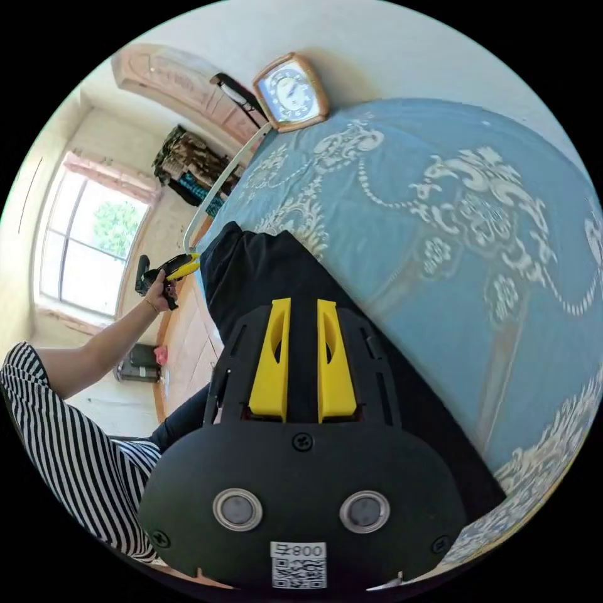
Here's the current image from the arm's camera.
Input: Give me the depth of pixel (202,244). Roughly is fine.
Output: 602 mm.
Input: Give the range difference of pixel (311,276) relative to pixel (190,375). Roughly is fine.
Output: -1289 mm.
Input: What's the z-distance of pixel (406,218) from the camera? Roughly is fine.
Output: 192 mm.
